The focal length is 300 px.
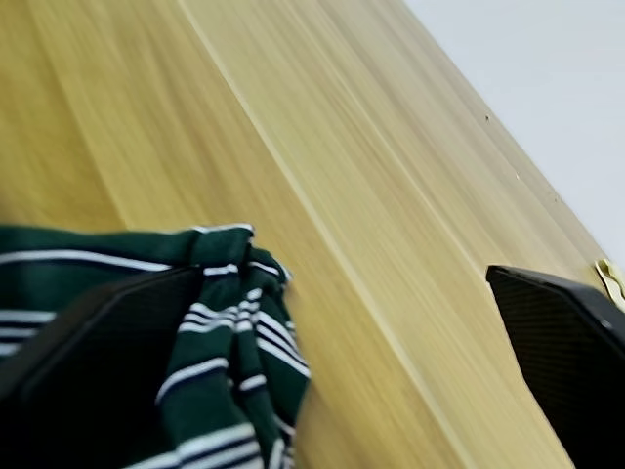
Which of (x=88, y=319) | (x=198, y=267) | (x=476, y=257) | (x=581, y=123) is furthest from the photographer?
(x=581, y=123)

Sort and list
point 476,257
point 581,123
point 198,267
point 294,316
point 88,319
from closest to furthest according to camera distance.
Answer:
1. point 88,319
2. point 198,267
3. point 294,316
4. point 476,257
5. point 581,123

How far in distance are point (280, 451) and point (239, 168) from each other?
5.13 inches

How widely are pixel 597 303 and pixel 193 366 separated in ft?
0.318

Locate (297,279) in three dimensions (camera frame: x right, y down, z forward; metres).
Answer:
(-0.011, 0.014, 0.143)

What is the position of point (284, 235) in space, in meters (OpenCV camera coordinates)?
(-0.018, -0.007, 0.153)

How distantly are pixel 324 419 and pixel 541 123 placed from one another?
59.7 centimetres

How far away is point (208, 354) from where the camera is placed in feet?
0.281

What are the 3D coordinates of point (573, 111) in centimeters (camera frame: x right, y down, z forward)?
(40.2, -21.9, 46.4)

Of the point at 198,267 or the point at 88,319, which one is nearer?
the point at 88,319

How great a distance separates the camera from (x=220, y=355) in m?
0.087

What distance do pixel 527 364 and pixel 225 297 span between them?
0.301 feet

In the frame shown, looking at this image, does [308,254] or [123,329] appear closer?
[123,329]

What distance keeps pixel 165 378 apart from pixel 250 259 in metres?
0.058

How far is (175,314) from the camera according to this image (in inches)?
3.19

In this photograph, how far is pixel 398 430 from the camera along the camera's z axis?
0.132 m

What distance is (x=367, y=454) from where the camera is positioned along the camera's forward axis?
11.9 centimetres

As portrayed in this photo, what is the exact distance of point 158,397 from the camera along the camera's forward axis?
7.7cm

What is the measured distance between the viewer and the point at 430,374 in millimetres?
159

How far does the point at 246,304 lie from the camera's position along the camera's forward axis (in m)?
0.107

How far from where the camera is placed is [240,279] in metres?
0.111

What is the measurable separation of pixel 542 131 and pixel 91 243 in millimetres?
632

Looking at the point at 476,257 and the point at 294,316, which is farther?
the point at 476,257
